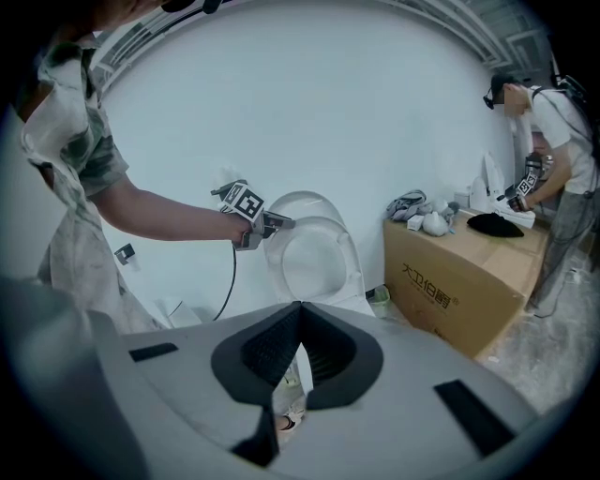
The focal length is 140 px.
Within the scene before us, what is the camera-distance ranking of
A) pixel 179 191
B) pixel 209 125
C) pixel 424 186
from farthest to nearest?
pixel 424 186
pixel 179 191
pixel 209 125

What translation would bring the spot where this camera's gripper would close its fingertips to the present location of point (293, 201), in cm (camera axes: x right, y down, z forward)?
(-2.1, -19.6, 50.5)

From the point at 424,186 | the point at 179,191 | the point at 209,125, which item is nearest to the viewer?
the point at 209,125

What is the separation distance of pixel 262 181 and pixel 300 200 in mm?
291

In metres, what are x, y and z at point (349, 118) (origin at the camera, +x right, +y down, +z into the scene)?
(0.289, -0.679, 0.676)

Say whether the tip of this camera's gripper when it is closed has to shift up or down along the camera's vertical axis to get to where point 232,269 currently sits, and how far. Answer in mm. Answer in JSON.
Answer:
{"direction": "down", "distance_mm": 195}

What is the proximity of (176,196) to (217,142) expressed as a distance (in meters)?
0.423

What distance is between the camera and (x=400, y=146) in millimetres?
743

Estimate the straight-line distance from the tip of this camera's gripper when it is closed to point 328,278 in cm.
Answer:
61.0

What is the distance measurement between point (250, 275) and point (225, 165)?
70.3 centimetres

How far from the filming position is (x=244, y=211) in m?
0.317

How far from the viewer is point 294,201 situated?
612mm

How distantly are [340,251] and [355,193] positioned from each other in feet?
1.341

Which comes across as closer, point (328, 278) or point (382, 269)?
point (328, 278)

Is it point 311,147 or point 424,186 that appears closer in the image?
point 311,147

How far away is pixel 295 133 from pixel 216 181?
20.73 inches

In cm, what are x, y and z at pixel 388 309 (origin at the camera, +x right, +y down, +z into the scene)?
(69.7, 60.4, 93.2)

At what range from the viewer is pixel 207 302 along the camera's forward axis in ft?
3.192

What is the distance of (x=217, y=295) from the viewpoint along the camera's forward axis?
0.958 metres

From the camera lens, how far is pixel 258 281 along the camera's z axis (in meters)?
0.924

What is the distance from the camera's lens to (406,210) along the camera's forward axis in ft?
2.457

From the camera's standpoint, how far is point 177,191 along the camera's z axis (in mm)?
708

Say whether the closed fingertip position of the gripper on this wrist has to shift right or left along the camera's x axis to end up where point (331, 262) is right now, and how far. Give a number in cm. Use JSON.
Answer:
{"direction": "right", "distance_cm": 15.4}

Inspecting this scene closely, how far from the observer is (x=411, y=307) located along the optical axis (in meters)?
0.738

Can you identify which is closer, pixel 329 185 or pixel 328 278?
pixel 328 278

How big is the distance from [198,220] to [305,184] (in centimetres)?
61.2

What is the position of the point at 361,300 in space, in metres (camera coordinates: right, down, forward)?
(0.299, 0.329, 0.623)
